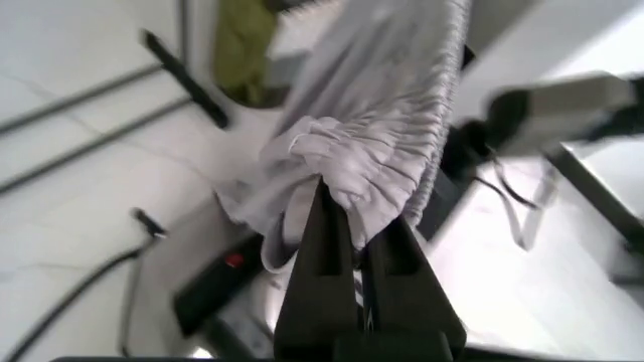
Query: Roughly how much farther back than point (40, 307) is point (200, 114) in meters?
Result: 0.303 meters
